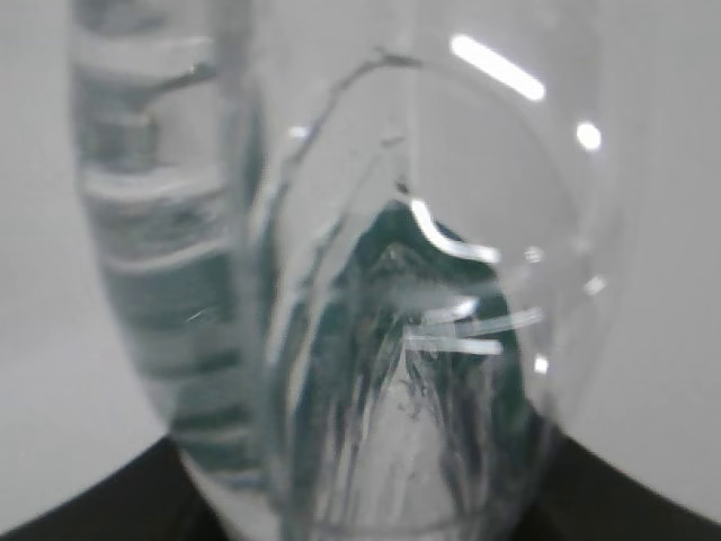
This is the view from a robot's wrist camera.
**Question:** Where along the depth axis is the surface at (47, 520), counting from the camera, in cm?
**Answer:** 6.2

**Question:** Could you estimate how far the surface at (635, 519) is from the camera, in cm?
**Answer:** 6.1

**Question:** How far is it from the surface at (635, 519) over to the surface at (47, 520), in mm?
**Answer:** 65

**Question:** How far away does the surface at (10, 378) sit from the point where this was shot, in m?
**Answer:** 0.243

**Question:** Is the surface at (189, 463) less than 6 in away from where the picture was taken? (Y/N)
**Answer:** Y

